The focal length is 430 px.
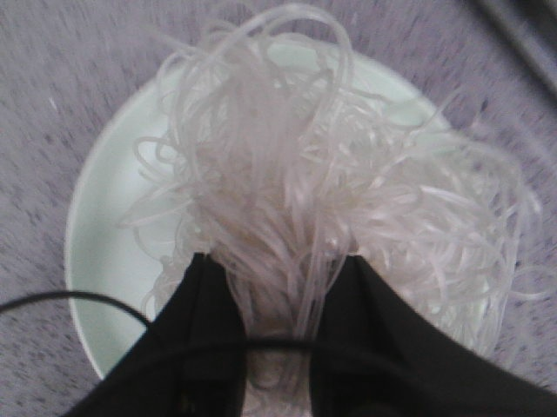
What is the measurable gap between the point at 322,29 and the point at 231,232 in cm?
14.2

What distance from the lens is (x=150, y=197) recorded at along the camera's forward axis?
20.1 centimetres

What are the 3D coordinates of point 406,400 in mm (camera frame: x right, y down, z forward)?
(19, 32, 65)

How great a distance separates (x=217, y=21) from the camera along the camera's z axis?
0.22 m

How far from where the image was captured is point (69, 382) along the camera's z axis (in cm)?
19.6

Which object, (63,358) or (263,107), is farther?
(63,358)

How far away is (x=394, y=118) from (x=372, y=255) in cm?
8.0

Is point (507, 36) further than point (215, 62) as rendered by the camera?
Yes

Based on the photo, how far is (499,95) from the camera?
0.709 ft

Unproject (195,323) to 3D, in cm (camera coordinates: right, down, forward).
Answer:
(-1.7, 2.7, 8.5)

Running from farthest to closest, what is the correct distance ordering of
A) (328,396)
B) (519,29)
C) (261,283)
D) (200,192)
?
1. (519,29)
2. (200,192)
3. (261,283)
4. (328,396)

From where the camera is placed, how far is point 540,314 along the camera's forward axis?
0.674 ft

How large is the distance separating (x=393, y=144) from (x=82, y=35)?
0.527ft

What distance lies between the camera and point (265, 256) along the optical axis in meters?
0.11

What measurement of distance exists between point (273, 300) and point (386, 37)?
0.17 metres

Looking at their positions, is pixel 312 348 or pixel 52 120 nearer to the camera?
pixel 312 348

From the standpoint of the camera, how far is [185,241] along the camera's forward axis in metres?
0.16

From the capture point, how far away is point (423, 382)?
6.4cm

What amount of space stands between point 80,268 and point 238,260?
11.4 centimetres

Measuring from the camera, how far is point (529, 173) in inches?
8.36

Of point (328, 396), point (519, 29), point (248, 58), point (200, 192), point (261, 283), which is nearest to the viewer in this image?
point (328, 396)

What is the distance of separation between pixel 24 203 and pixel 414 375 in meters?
0.20

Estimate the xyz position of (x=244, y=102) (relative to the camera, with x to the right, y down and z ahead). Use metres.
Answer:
(-0.013, -0.032, 0.155)
